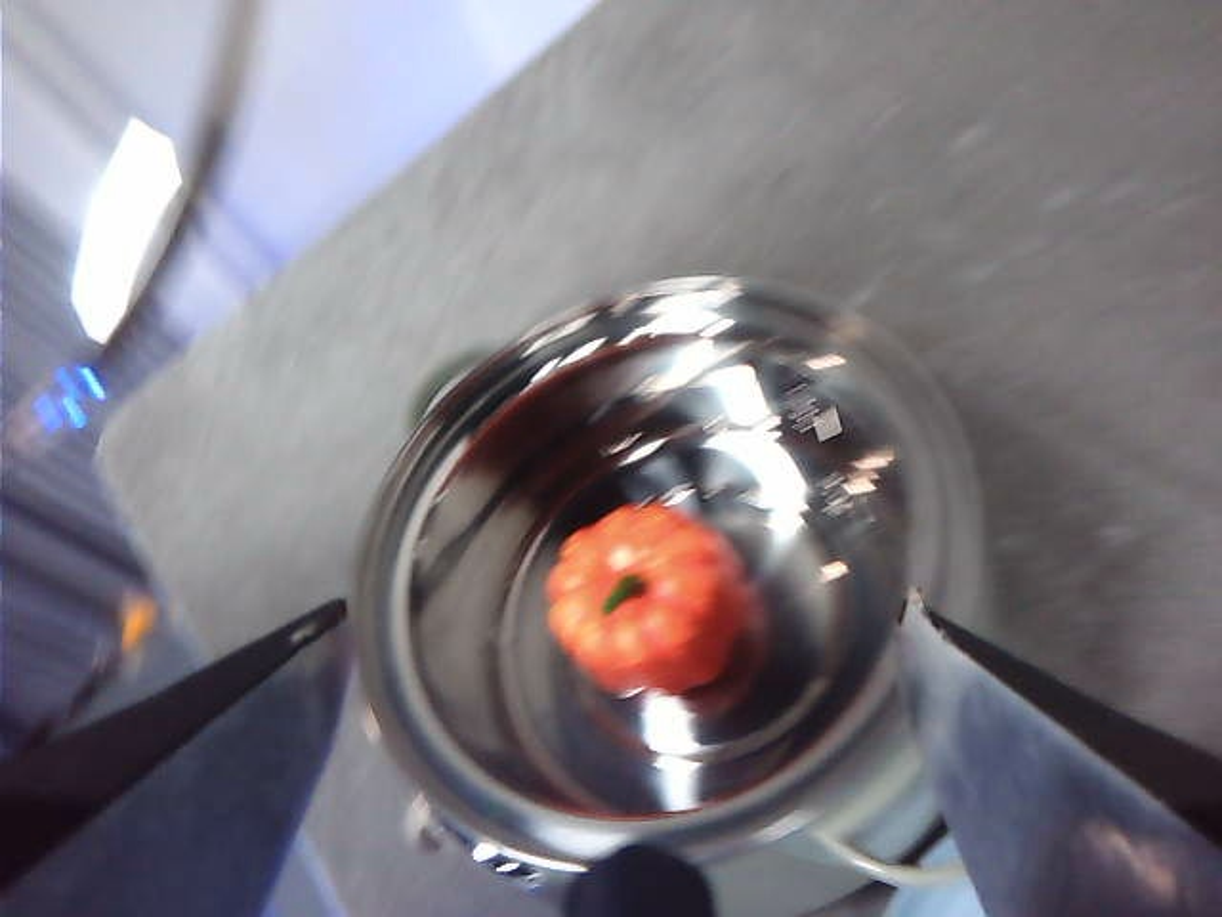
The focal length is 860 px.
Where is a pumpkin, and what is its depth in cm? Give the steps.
Location: (646, 595)
Opposite edges: (565, 652), (735, 556)
Size in pixels = √((735 − 565)² + (652 − 556)²) = 195 px
True size ≈ 7.8 cm
Distance = focal length × true size / size in pixels = 860 × 7.8 / 195 = 34.4 cm
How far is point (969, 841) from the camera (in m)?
0.108
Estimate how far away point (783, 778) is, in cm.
25.6
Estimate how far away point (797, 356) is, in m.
0.347
